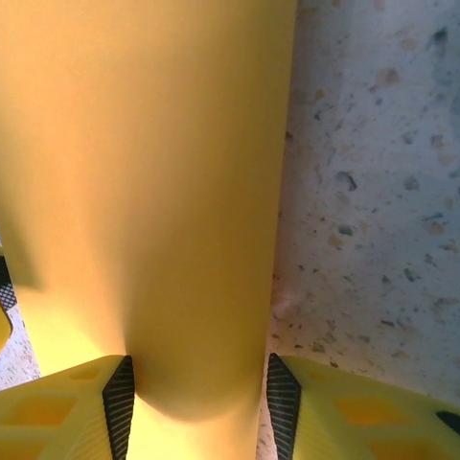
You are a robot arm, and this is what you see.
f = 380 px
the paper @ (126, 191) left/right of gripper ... Left
